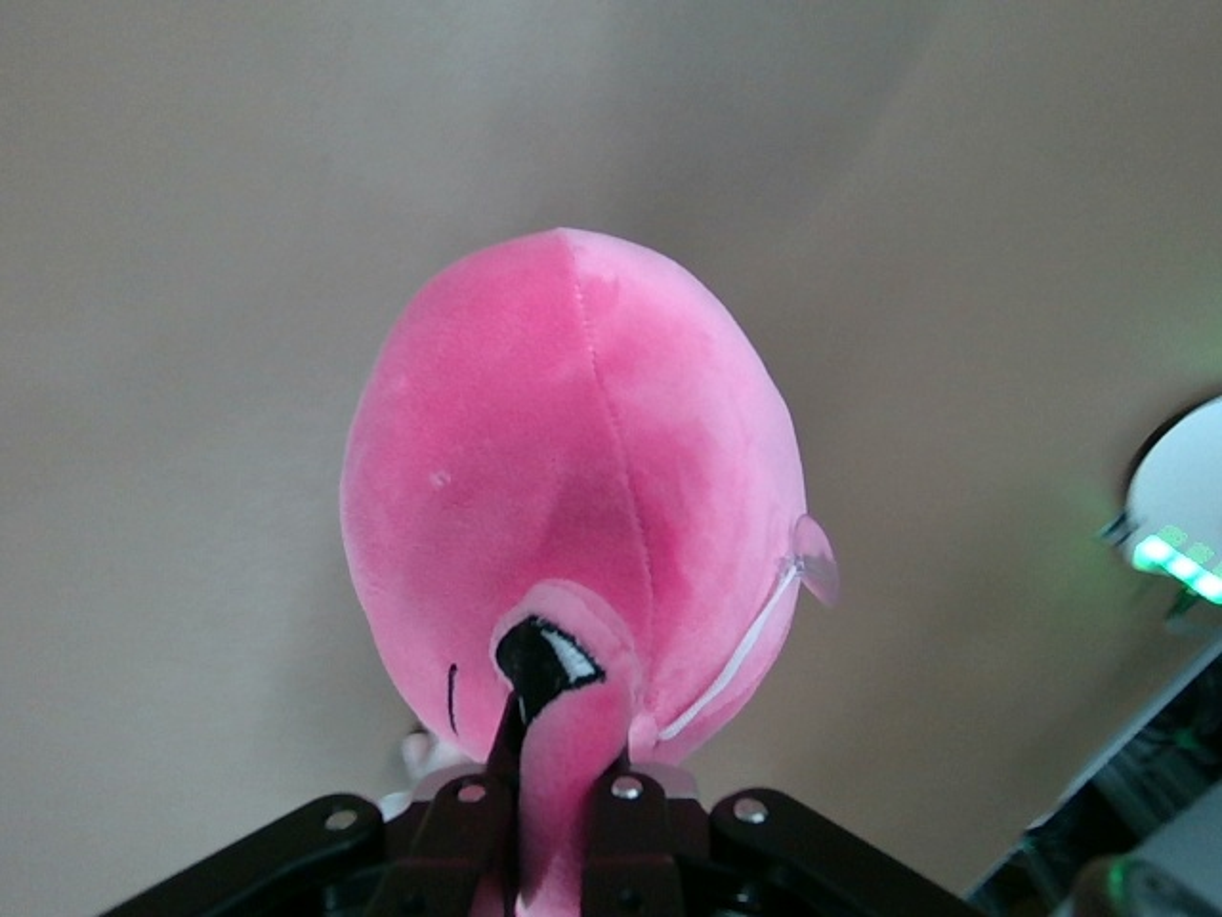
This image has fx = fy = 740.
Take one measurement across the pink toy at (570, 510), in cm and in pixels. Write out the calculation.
Physical size ≈ 12.1 cm
Edges: (438, 275), (701, 741)
Apparent size = √((701 − 438)² + (741 − 275)²) = 535 px
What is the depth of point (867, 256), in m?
0.501
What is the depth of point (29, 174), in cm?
42.9
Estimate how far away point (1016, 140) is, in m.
0.474
